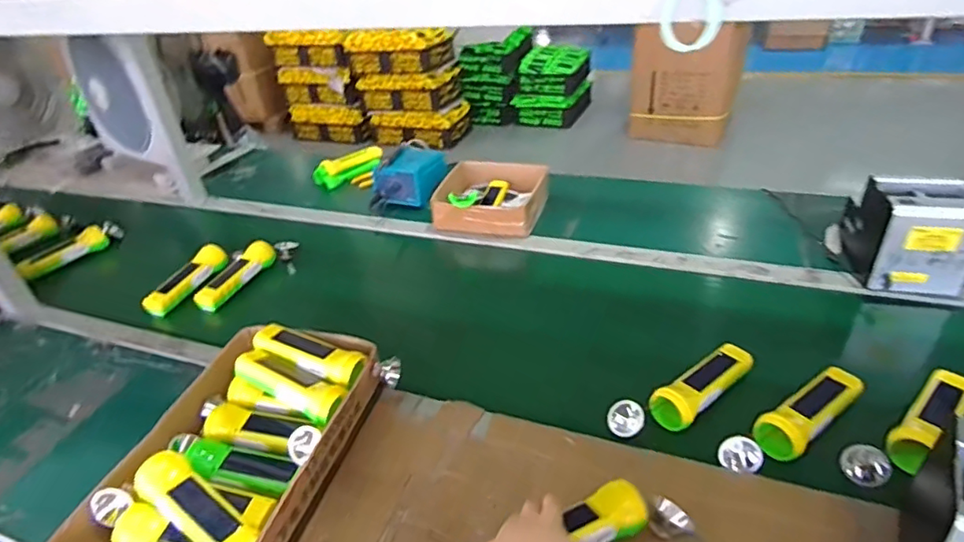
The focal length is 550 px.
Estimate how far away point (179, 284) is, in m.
1.036
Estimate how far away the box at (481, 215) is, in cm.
117.5
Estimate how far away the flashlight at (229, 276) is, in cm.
102.4
